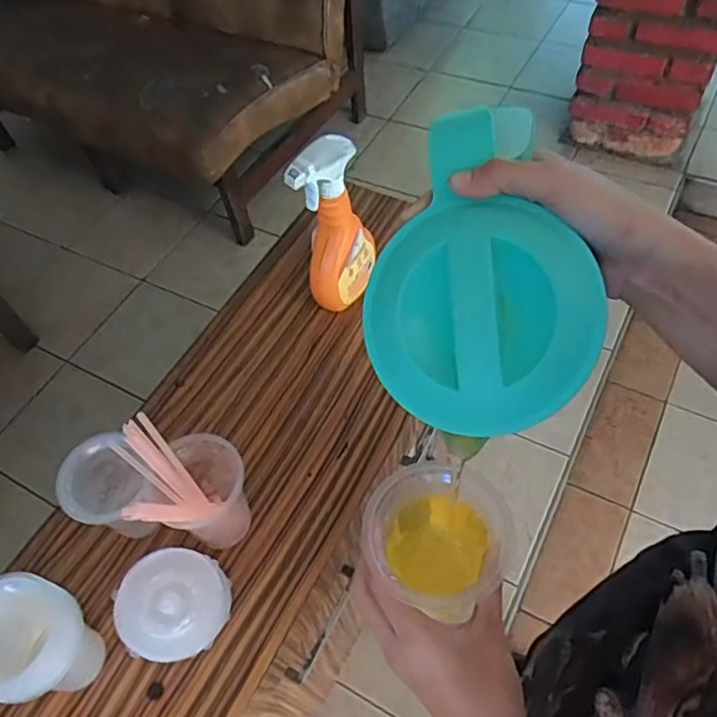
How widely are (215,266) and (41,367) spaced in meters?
0.517

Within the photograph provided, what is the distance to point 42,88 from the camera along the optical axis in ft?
4.893

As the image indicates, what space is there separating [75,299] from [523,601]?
1194mm

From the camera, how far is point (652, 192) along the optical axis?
1.700 metres

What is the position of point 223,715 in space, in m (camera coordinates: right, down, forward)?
(-0.122, 0.322, 0.560)

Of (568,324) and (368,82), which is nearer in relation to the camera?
(568,324)

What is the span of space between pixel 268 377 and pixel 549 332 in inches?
19.98

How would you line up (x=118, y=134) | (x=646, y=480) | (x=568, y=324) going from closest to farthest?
(x=568, y=324) → (x=646, y=480) → (x=118, y=134)

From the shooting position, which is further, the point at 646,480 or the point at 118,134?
the point at 118,134

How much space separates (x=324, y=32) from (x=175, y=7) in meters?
0.464

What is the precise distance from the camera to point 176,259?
166.5 centimetres

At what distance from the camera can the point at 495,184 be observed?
300mm

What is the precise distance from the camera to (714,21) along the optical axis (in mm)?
1405

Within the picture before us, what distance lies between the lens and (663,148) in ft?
5.601

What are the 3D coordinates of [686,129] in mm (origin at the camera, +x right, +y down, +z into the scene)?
(880, -615, 1668)

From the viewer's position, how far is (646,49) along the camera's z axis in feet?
4.983

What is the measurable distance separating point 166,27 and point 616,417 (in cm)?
155.9

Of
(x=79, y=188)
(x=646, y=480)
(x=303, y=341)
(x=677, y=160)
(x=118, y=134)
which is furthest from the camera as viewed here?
(x=79, y=188)

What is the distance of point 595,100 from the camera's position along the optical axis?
1.662m

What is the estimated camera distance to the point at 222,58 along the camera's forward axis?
1.488m

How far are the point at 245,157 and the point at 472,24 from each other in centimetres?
107.7

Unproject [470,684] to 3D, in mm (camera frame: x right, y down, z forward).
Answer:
(61, 176, 337)

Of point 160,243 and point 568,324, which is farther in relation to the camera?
point 160,243
